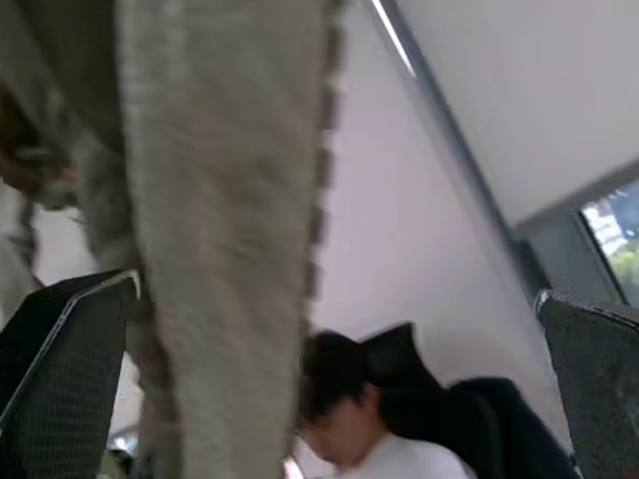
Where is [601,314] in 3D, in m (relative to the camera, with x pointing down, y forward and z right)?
(0.011, 0.090, 0.042)

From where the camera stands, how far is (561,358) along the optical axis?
0.10 m

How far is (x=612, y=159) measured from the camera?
2.932 feet

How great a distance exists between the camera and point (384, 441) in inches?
39.80

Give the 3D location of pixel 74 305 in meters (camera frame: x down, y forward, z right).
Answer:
(0.009, 0.080, -0.033)

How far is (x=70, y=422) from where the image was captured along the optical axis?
0.07 metres

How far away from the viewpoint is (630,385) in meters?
0.08

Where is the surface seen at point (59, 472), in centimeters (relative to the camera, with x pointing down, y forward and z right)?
(2.9, 7.1, -3.2)

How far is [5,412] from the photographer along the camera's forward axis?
0.200 feet

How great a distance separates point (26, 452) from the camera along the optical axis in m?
0.06

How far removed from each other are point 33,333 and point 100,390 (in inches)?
0.65

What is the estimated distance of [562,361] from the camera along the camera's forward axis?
0.10m

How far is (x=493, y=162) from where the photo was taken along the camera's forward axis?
1.01m
